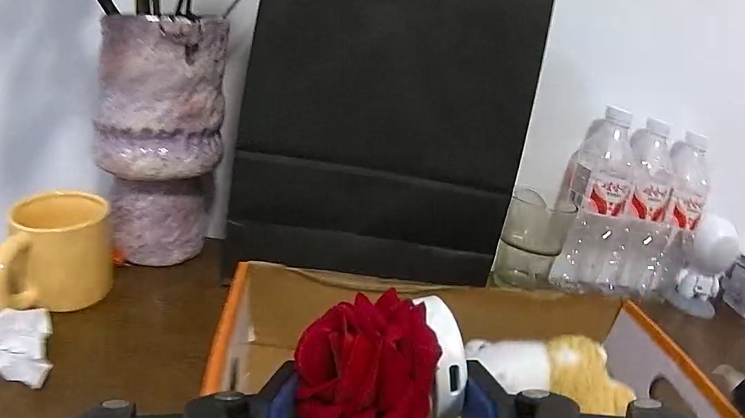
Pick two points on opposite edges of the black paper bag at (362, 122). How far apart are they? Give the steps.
Real span ≈ 25.3 cm
Opposite edges: (243, 99), (522, 155)
Apparent span = √((522 - 243)² + (155 - 99)²) = 285 px
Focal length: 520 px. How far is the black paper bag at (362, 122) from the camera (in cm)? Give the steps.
Depth = focal length · real span / apparent span = 520 · 25.3 / 285 = 46.2 cm
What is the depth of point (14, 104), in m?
0.496
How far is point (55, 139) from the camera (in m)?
0.520
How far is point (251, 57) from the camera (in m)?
0.405
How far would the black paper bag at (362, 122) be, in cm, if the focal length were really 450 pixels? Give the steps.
Depth = focal length · real span / apparent span = 450 · 25.3 / 285 = 39.9 cm
